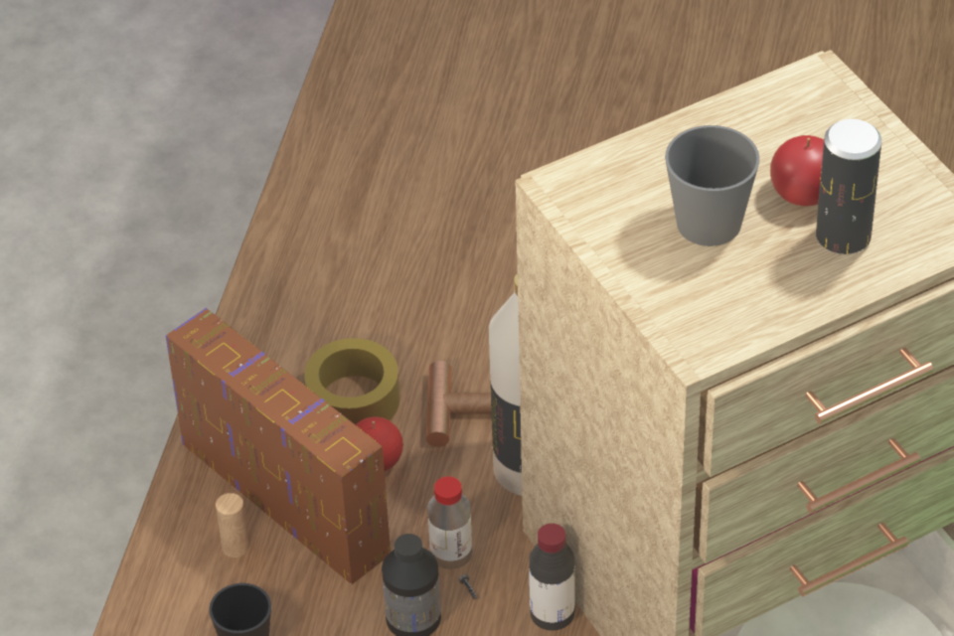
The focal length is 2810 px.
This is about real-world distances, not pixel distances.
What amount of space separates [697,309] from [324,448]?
542 millimetres

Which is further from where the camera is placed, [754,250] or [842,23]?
[842,23]

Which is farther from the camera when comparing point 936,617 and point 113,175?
point 113,175

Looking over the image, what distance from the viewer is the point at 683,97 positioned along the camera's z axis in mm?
3630

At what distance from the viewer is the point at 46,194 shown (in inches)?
177.62

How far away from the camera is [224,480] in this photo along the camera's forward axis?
3213 mm

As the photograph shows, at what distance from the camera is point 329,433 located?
300.8 centimetres

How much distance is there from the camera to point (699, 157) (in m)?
2.686

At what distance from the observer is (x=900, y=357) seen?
2.690 meters

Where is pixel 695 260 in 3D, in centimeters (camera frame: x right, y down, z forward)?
(20.7, -5.4, 266.9)

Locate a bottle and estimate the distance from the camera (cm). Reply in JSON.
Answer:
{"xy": [552, 579], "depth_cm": 299.0}

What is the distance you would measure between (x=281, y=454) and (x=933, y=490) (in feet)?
2.305

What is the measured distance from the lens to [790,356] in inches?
102.63

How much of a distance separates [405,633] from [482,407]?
0.327m

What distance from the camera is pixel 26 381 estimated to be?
423.8cm

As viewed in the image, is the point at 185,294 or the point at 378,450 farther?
the point at 185,294

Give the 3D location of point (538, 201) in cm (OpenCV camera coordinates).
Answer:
(5.9, -11.3, 272.8)

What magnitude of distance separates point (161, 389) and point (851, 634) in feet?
4.951
